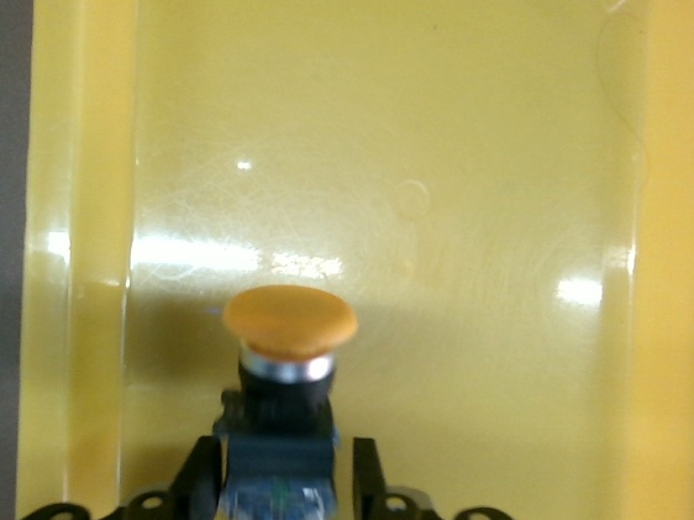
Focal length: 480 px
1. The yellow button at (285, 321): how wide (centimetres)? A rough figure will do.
4 centimetres
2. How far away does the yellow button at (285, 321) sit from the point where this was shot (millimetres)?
135 millimetres
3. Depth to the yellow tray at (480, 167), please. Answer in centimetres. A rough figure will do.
20 centimetres
